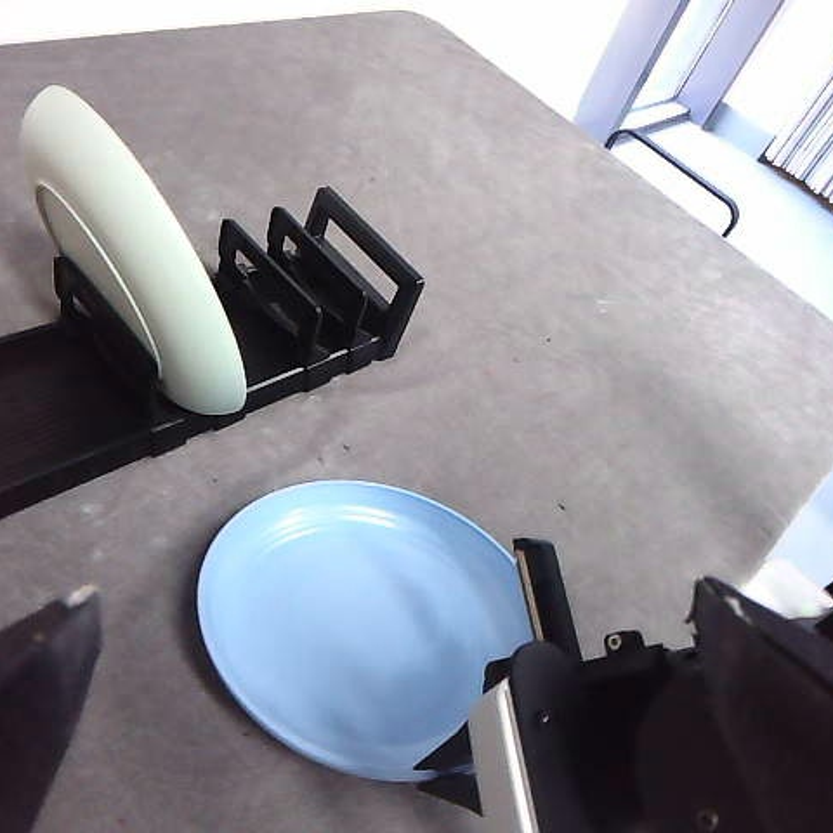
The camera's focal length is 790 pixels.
Determine how far the end effector tips are from the blue plate at (353, 627). A rough figure will do.
Answer: About 34 centimeters.
Work out how far the gripper fingertips are from the pale green plate at (134, 243). A rough figure will do.
Answer: About 30 centimeters.
The gripper needs to line up with the black plate rack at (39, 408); what side-to-side move does that take? A rough figure will do.
Answer: 22 centimeters to the left.
How far in the gripper's pointing direction does the black plate rack lie beyond the fingertips? A rough figure will do.
Answer: About 35 centimeters.
